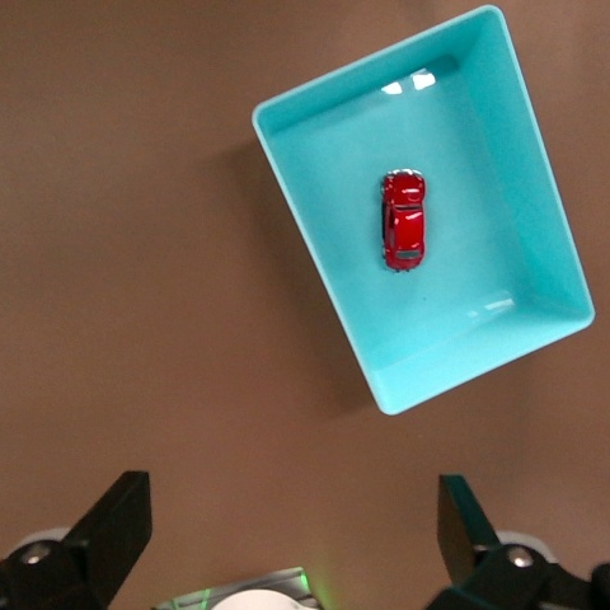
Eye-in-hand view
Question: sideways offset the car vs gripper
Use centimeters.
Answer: right by 8.6 centimeters

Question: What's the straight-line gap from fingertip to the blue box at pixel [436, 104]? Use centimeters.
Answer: 43.4 centimeters

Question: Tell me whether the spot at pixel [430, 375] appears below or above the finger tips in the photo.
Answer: above

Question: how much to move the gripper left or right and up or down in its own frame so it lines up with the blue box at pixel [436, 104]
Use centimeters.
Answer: right by 11.9 centimeters; up by 22.2 centimeters

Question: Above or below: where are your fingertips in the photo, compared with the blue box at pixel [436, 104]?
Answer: below

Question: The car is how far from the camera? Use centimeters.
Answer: 47.6 centimeters

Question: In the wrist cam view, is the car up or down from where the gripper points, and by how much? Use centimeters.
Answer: up by 8.7 centimeters

